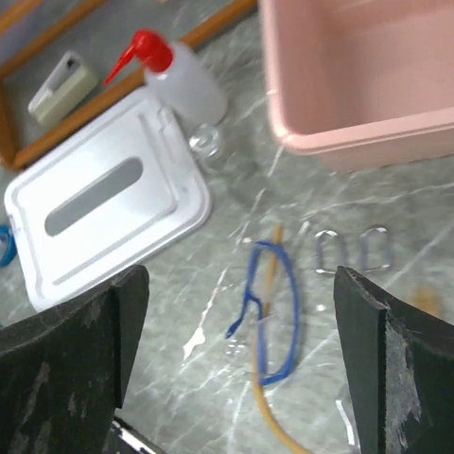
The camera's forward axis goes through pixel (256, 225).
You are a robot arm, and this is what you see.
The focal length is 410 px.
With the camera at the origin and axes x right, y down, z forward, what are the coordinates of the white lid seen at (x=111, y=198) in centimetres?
[-18.8, -3.5, 53.1]
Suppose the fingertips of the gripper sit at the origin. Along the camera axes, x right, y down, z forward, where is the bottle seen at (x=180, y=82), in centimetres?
[-7.4, -16.8, 28.0]
